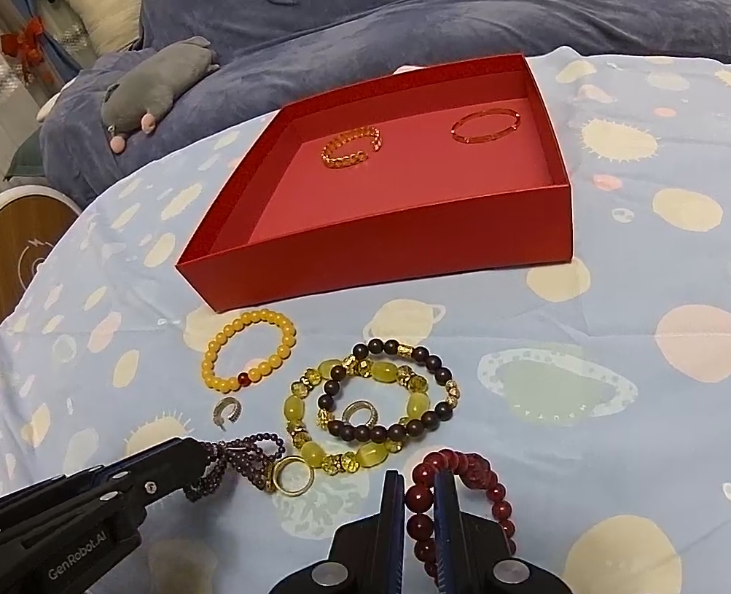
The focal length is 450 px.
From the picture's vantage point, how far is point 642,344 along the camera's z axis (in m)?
0.18

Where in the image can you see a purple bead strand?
[243, 454]

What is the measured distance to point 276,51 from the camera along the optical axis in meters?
1.16

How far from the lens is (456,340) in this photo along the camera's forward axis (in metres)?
0.22

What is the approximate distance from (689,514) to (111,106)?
1452 millimetres

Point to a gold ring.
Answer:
[292,476]

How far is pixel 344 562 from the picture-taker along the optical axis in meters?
0.08

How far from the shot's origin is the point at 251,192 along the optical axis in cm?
37.2

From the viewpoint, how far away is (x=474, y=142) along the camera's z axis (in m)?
0.35

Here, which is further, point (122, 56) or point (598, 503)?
point (122, 56)

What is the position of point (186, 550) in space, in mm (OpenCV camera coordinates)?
(-98, 125, 194)

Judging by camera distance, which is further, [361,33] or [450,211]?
[361,33]

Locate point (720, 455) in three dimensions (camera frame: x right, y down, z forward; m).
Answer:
(0.143, 0.059, 0.133)

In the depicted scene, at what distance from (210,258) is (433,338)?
14.4 centimetres

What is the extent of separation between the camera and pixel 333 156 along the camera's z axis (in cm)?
41.4

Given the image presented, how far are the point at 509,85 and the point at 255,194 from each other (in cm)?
24.9

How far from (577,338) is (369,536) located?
0.15m

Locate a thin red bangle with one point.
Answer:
(485, 124)

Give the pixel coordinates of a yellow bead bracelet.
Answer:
(217, 351)

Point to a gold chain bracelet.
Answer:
(351, 146)

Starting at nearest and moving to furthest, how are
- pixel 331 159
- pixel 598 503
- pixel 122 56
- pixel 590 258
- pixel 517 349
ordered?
pixel 598 503 < pixel 517 349 < pixel 590 258 < pixel 331 159 < pixel 122 56

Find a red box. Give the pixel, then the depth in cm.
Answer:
[387,248], 24.5 cm

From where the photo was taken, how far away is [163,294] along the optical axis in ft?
1.20
